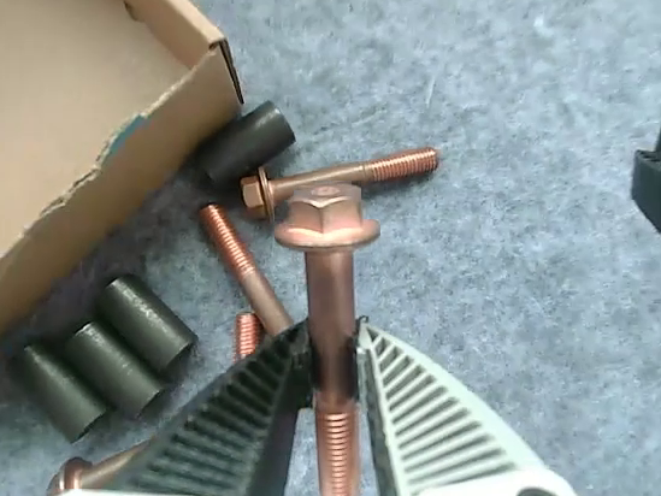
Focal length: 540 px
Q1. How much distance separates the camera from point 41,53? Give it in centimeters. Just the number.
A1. 21.2

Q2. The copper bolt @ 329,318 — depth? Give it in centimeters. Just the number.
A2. 12.1

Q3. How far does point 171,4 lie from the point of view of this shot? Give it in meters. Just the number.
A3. 0.166

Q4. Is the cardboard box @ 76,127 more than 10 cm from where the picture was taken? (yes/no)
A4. Yes

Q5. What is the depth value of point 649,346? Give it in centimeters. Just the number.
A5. 20.7

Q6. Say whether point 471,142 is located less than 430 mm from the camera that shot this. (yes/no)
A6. Yes

